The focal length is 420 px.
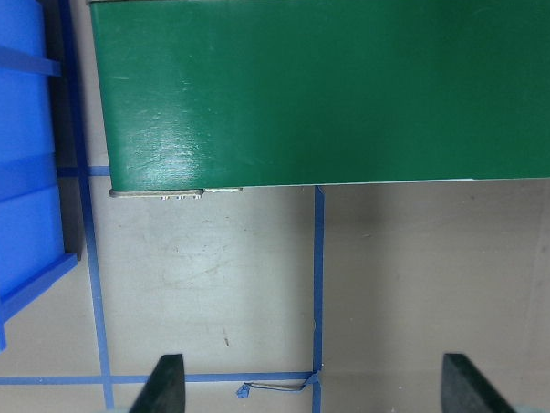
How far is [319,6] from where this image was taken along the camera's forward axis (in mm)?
335

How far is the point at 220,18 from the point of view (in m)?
0.337

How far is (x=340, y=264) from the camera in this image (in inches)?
17.97

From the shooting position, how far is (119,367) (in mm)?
482

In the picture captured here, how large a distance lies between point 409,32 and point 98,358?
1.509ft

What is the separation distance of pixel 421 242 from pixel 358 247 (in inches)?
2.71

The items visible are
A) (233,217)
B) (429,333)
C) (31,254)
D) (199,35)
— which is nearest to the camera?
(199,35)

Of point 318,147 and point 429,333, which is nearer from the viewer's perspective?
point 318,147

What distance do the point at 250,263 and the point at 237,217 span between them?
53 mm

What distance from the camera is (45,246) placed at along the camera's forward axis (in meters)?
0.406

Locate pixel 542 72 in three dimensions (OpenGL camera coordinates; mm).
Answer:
(223, 112, -348)

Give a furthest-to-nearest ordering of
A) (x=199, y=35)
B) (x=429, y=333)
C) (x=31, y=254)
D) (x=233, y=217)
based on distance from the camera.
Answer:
(x=429, y=333)
(x=233, y=217)
(x=31, y=254)
(x=199, y=35)

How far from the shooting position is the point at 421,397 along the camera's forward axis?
492mm

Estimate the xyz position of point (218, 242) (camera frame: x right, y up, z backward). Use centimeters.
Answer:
(-6.0, -3.8, -45.1)

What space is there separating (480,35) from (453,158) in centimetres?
10.1

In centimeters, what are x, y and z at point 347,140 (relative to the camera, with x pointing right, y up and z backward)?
(6.2, 5.6, -35.8)

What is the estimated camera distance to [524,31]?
1.118 ft

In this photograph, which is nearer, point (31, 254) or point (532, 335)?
point (31, 254)

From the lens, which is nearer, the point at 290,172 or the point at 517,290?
the point at 290,172

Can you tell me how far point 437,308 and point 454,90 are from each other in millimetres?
243

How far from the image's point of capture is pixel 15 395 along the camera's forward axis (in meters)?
0.488

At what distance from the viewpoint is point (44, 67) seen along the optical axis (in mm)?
378

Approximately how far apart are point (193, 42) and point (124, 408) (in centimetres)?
41.2
